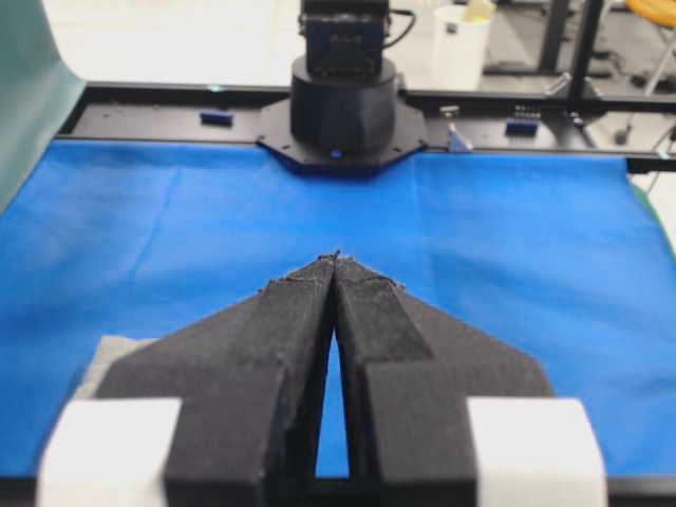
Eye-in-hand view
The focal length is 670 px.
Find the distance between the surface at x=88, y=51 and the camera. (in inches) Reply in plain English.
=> Estimated at 130.8 inches.
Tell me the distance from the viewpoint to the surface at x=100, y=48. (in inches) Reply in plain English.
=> Maybe 132.1 inches.
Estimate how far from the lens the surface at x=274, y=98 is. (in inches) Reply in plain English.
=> I'd estimate 36.1 inches.
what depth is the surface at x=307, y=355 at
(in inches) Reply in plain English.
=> Its depth is about 4.6 inches.
